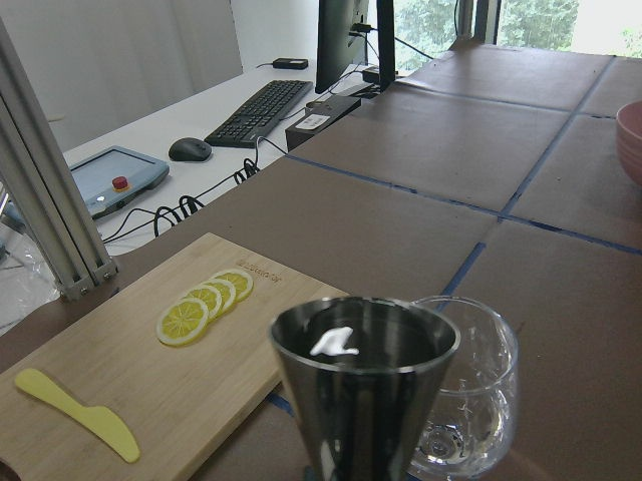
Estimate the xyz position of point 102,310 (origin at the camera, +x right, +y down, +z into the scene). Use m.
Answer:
(-0.252, 0.077, 0.538)

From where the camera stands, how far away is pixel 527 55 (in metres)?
1.20

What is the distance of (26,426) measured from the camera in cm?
42.0

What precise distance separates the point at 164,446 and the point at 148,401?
0.05 metres

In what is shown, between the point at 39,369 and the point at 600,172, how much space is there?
30.95 inches

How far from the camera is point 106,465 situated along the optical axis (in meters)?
0.38

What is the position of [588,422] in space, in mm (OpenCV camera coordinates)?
(226, 152, 394)

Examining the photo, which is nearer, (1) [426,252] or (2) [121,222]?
(1) [426,252]

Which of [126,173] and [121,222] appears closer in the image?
[121,222]

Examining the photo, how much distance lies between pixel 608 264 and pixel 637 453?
24.4cm

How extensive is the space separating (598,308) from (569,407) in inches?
5.48

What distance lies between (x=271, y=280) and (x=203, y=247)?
0.12m

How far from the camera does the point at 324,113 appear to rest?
108.2 cm

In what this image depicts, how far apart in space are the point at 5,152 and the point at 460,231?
53.0 centimetres

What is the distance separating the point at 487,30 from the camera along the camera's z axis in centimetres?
139.0

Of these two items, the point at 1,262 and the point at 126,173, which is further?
the point at 126,173

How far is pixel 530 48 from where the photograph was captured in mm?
1249

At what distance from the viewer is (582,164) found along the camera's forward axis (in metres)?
0.73

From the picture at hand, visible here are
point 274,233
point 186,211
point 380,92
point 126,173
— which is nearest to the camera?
point 274,233

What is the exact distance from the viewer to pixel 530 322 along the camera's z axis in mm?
488

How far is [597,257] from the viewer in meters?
0.56

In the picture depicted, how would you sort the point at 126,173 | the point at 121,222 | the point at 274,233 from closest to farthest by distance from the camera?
the point at 274,233, the point at 121,222, the point at 126,173

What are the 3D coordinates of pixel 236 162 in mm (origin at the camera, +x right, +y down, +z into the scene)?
(-197, -186, 1076)
